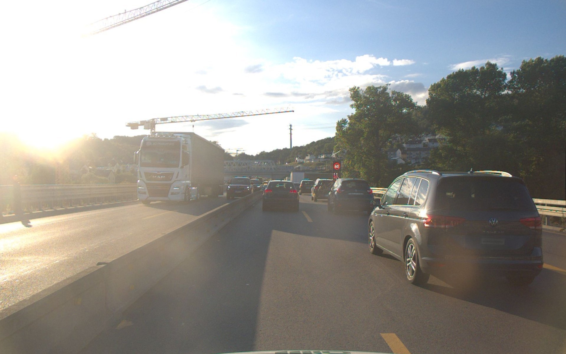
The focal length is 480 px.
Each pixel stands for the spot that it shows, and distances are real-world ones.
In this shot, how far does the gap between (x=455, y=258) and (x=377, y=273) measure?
1.98 metres

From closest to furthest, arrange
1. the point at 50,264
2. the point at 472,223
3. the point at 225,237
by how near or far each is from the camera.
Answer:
1. the point at 472,223
2. the point at 50,264
3. the point at 225,237

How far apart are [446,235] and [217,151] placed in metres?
33.0

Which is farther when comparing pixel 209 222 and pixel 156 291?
pixel 209 222

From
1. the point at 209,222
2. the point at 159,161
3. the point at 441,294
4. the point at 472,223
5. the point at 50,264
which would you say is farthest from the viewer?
the point at 159,161

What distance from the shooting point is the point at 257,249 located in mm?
10055

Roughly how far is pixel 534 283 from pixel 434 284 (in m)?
1.52

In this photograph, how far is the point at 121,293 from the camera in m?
5.18

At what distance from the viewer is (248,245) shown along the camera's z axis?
10658 millimetres

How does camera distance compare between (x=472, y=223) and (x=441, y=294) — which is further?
(x=441, y=294)

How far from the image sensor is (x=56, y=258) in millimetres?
8900

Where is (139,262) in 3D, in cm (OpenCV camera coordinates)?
(-183, 104, 588)

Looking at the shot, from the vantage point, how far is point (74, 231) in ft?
42.3

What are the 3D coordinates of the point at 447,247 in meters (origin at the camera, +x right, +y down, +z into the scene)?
(2.00, 0.88, 5.96)

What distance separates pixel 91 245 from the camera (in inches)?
406

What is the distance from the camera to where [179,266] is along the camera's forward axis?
25.7 ft

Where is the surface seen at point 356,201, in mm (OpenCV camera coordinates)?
(2903, 1082, 20035)

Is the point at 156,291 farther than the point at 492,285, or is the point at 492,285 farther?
the point at 492,285

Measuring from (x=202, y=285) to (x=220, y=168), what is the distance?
108 ft

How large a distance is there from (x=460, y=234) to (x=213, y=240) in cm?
680

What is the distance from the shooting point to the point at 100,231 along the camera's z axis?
13.0 metres

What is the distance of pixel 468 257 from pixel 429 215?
0.77m

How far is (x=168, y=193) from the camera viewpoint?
86.8 ft
